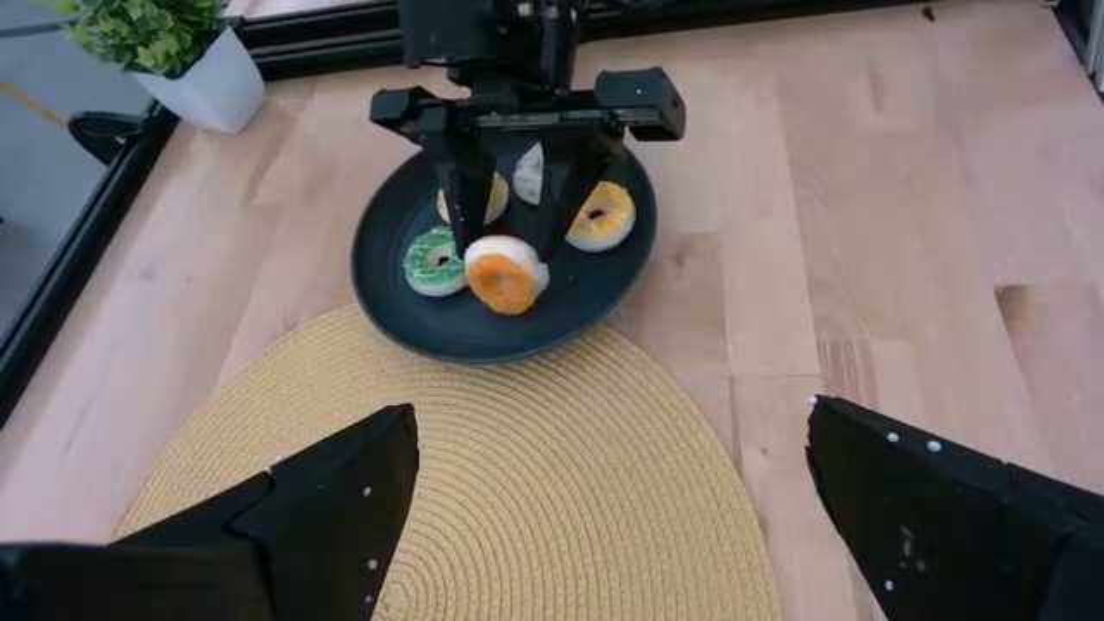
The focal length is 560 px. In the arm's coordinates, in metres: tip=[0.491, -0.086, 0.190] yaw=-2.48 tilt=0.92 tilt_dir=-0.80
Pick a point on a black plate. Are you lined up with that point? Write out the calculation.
Black plate: at (388, 295)
Where the gripper would land, going straight down: (640, 564)
Gap right in the image ~ -0.144 m
Gap up in the image ~ 0.157 m
Image right, in the arm's axes = (cos(yaw), sin(yaw)) = (cos(-2.48), sin(-2.48)) = (-0.789, -0.614)
Image up, in the arm's axes = (-sin(yaw), cos(yaw)) = (0.614, -0.789)
Move = gap right * image right + gap up * image up = -0.144 * (-0.789, -0.614) + 0.157 * (0.614, -0.789) = (0.210, -0.035) m
Goal = tip + move = (0.491, -0.086) + (0.210, -0.035) = (0.701, -0.121) m
Distance to move = sqrt(0.210**2 + (-0.035)**2) = 0.213 m
Lined up (within 0.02 m)? 0.213 >= 0.02, so no
